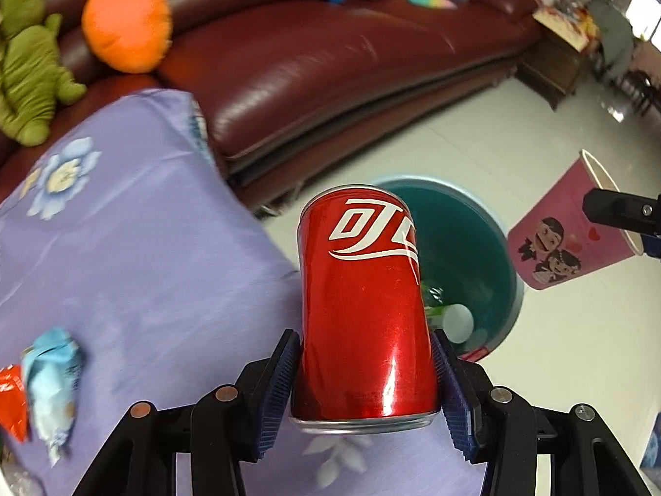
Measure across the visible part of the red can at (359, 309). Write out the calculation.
Physical size ≈ 4.3 cm
Opposite edges: (302, 309), (424, 309)
Size in the image = 424 - 302 = 122 px
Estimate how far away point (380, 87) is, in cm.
61.2
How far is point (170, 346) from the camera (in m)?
0.18
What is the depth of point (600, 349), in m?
0.74
